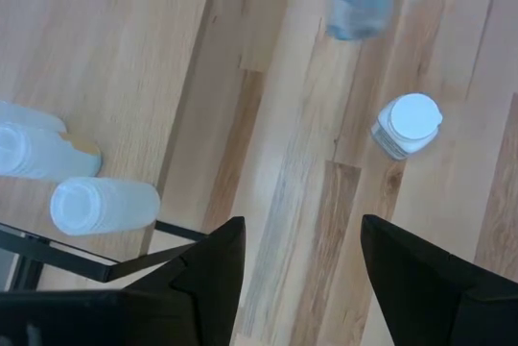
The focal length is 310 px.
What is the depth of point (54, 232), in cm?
23.3
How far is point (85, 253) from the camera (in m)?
0.23
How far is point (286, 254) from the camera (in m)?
0.35
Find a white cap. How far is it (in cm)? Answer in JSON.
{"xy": [415, 115], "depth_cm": 26.1}
